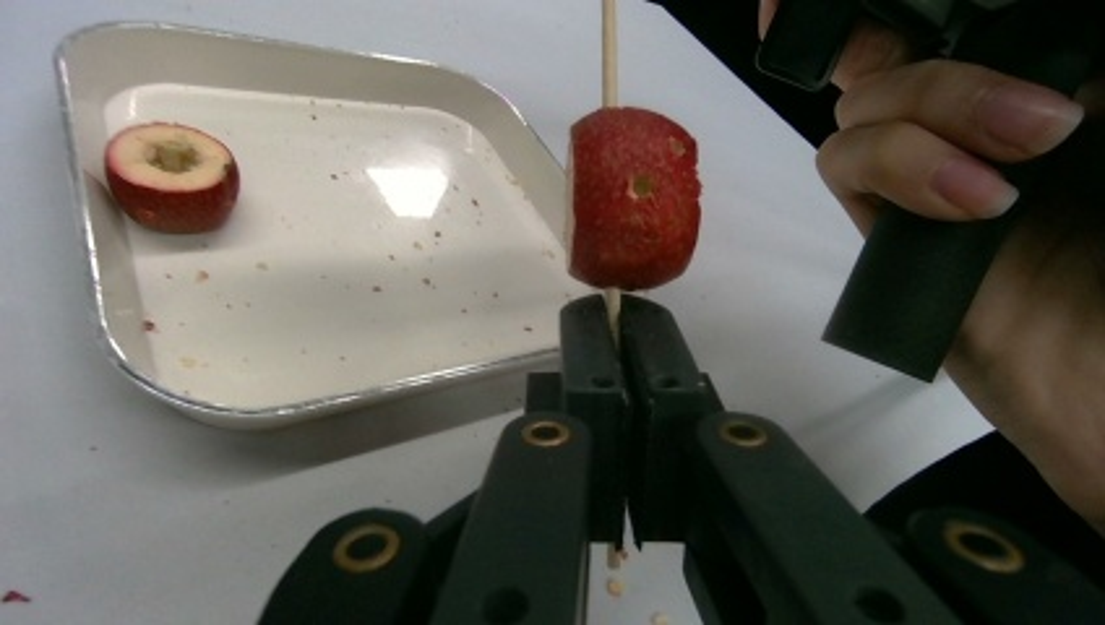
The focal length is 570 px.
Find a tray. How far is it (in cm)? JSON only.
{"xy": [379, 287], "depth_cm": 16.6}
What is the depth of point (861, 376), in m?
0.250
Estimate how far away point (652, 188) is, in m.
0.084
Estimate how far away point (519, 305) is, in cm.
18.6
